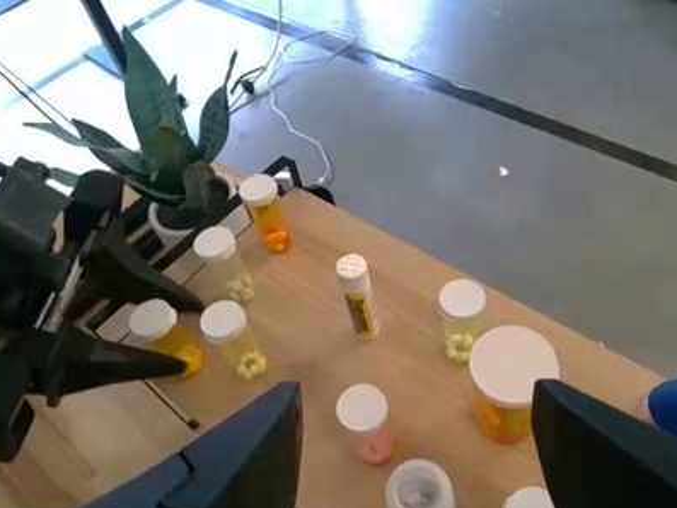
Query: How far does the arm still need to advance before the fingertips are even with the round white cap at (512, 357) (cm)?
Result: Something like 16.5 centimeters.
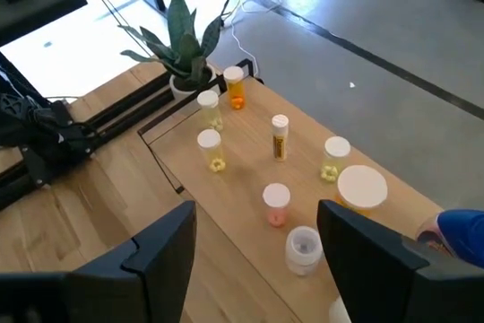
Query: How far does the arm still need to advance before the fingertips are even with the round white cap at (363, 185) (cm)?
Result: Something like 15.4 centimeters.
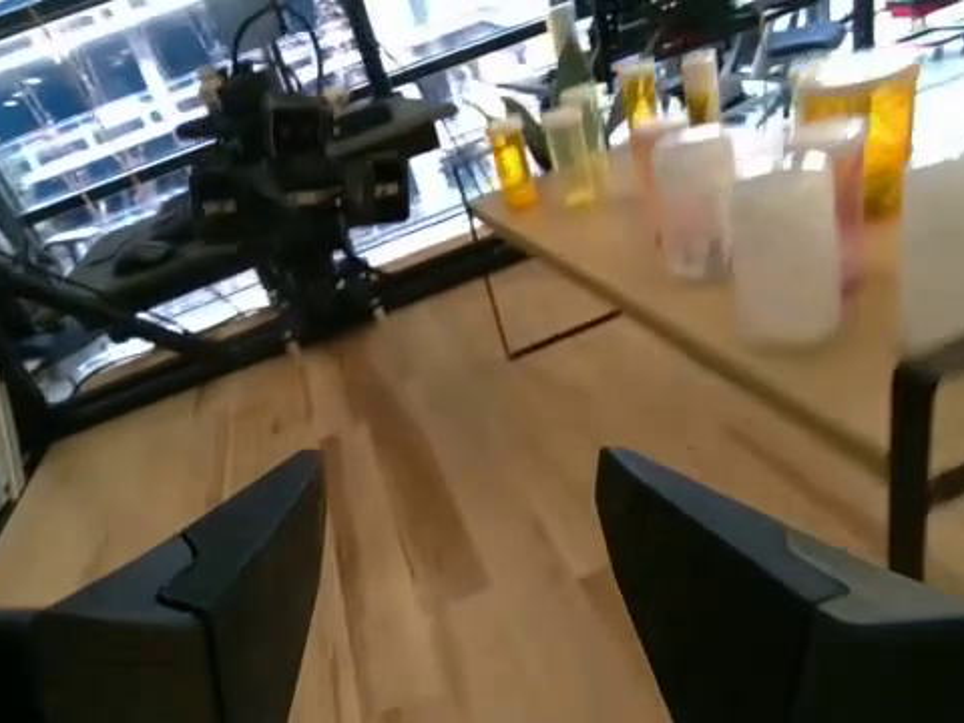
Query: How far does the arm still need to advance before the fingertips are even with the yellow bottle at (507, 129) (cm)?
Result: Something like 41.2 centimeters.
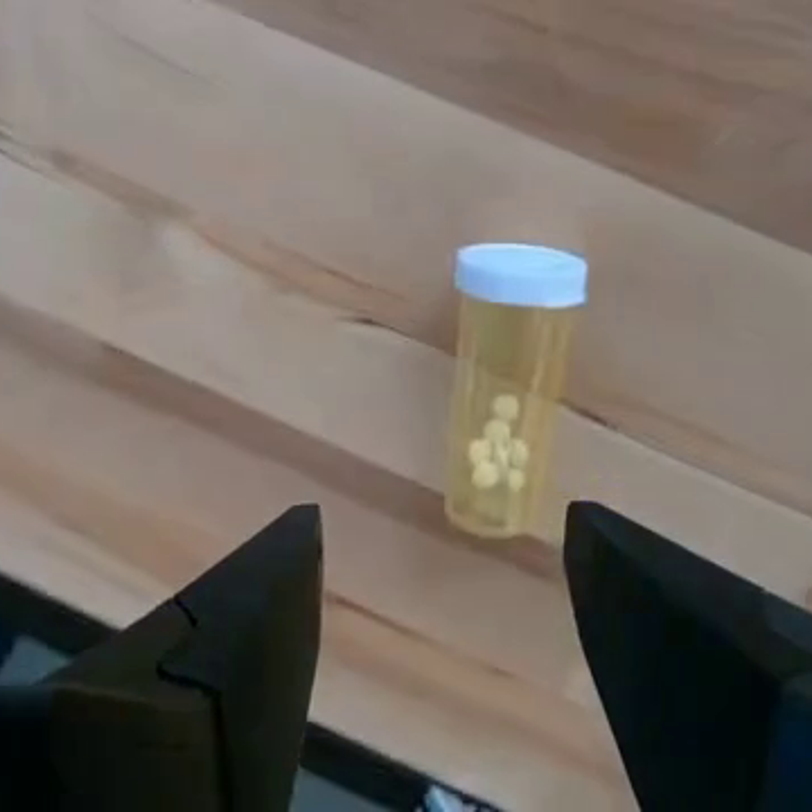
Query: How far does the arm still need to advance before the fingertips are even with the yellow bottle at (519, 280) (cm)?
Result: Something like 6.1 centimeters.
